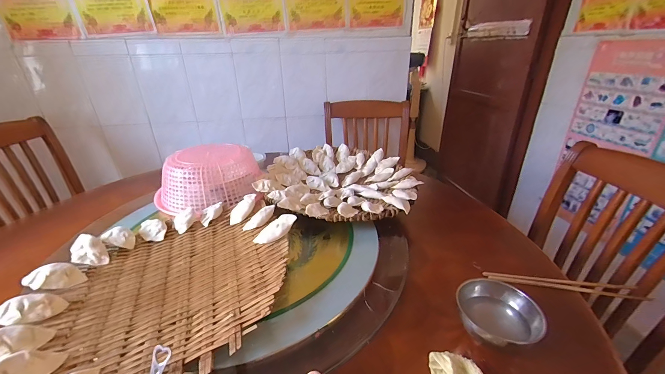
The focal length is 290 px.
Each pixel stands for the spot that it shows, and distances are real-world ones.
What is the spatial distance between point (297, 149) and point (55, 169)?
3.480ft

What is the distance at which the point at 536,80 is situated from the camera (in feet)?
5.667

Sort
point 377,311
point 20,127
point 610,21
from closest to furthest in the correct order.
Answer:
point 377,311
point 20,127
point 610,21

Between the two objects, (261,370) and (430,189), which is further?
(430,189)

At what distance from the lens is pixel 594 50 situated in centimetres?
138.7

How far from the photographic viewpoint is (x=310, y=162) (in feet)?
2.796

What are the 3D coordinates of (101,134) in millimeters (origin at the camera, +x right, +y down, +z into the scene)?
(-1047, -238, 1310)

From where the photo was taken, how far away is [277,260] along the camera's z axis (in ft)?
1.553

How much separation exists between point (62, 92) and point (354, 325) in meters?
1.528

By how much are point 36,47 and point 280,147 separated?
101.3 cm

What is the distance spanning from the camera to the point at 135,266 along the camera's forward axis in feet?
1.621

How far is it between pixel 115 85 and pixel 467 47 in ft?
8.020

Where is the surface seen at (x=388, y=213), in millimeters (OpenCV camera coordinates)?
(119, 56, 607)

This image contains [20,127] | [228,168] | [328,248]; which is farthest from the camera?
[20,127]

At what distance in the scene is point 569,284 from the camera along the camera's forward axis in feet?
1.741

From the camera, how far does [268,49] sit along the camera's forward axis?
1.272 metres

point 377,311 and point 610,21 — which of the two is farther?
point 610,21

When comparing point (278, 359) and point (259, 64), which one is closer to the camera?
point (278, 359)

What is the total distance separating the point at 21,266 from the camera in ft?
1.888

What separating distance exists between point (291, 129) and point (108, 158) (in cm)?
86.0

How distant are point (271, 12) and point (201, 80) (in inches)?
16.66

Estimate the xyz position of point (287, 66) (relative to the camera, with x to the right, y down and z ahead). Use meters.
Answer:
(-0.208, -0.553, 1.326)

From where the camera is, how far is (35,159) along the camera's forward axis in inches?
43.89
